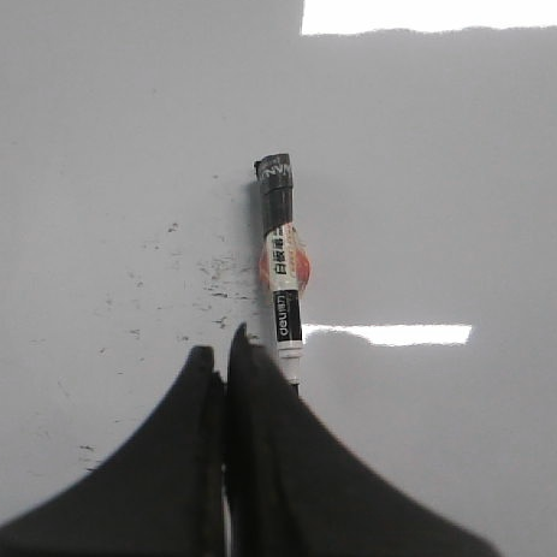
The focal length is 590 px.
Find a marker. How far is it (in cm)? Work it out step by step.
Pixel: (283, 256)
Edges: (261, 273), (308, 270)
Size in the image = sqrt((308 - 261)^2 + (273 - 270)^2) = 47 px
Physical size: about 2.7 cm
Distance from the camera = focal length * physical size / size in the image = 590 * 2.7 / 47 = 33.9 cm
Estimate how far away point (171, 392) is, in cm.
9.2
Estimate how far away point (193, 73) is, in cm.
37.6
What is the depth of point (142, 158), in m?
0.37
